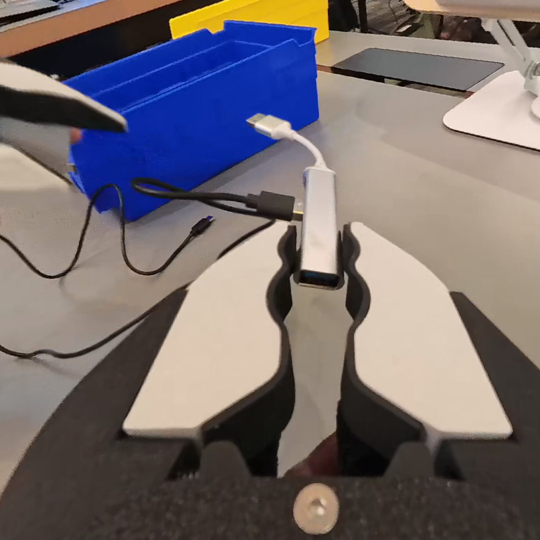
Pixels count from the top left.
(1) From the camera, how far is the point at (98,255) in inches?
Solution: 14.9 inches
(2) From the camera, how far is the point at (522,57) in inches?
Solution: 13.7 inches
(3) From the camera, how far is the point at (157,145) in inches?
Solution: 14.5 inches
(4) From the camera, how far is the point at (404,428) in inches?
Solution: 2.5 inches
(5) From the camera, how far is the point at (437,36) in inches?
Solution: 92.0 inches
